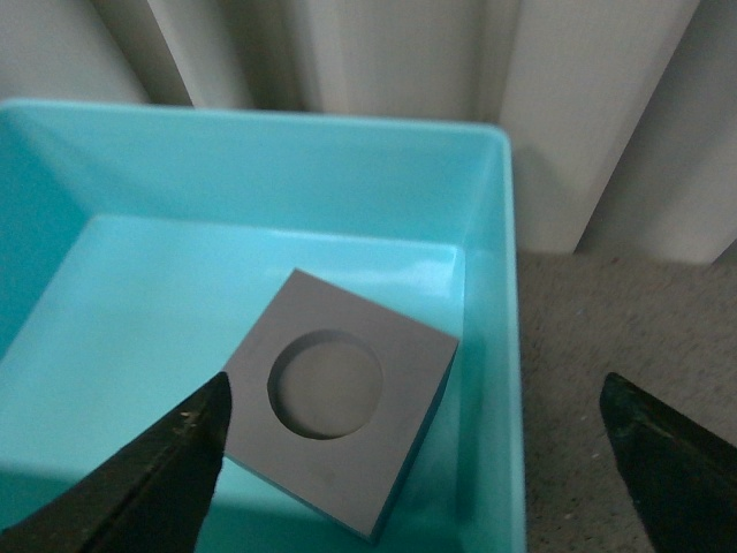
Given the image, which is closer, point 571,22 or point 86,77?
point 571,22

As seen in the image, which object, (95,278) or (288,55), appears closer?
(288,55)

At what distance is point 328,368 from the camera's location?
0.700 ft

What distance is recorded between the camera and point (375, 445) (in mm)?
183

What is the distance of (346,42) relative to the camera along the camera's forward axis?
9.26 inches

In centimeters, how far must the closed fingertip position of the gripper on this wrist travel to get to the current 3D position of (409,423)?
9.4

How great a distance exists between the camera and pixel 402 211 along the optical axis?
0.316 metres

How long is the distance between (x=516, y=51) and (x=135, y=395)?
299 millimetres

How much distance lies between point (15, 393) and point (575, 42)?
0.380 metres

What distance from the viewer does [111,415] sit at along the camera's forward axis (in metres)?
0.279

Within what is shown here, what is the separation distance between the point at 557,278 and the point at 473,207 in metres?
0.083

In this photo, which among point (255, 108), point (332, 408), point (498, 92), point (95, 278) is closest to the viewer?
point (332, 408)

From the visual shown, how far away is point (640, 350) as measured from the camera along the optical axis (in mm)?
290

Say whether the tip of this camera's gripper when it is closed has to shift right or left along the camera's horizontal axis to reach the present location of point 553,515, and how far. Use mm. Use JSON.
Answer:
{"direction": "right", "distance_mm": 89}

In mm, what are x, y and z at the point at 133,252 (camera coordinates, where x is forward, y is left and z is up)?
(347, 180, 22)

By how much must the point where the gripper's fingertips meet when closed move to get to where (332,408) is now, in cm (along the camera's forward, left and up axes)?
(10.1, 2.4, -3.3)

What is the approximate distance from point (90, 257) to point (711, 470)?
0.387 meters

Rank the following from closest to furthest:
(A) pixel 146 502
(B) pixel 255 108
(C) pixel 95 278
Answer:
(A) pixel 146 502 < (B) pixel 255 108 < (C) pixel 95 278

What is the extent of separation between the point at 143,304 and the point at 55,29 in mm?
171

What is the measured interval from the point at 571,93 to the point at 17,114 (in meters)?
0.334

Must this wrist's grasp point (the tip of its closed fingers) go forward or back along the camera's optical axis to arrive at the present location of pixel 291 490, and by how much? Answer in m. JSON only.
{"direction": "forward", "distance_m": 0.074}

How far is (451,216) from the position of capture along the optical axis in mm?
313

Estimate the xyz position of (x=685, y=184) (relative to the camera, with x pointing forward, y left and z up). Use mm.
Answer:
(291, -203, 62)

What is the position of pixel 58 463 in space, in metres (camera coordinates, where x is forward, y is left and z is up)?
(0.265, 0.182, -0.106)

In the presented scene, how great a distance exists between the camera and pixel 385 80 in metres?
0.254

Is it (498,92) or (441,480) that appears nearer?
(441,480)

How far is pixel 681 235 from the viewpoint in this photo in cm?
31.6
